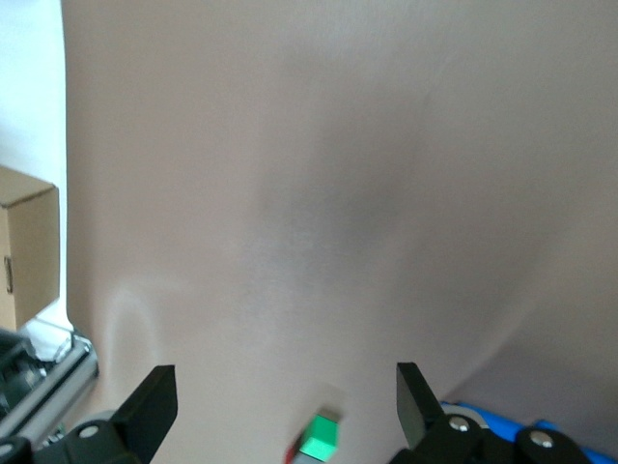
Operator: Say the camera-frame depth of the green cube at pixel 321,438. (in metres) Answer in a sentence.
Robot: Seen from the camera, the green cube at pixel 321,438 lies at a depth of 0.49m.
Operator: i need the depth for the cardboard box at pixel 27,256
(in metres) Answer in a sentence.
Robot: In this image, the depth of the cardboard box at pixel 27,256 is roughly 0.39m.
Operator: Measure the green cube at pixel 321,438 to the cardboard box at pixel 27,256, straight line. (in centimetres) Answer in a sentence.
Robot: The distance of the green cube at pixel 321,438 from the cardboard box at pixel 27,256 is about 41cm.
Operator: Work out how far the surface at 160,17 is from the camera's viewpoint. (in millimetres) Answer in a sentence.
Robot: The surface at 160,17 lies at roughly 305mm from the camera.
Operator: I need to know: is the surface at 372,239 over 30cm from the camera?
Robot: Yes.
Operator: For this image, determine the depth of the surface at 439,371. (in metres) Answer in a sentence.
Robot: The camera is separated from the surface at 439,371 by 0.45m.
